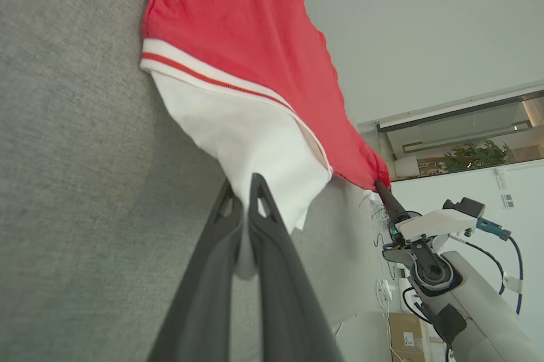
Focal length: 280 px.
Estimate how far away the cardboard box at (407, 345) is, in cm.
213.2
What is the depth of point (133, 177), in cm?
13.2
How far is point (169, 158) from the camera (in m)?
0.150
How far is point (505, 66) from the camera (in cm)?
88.5
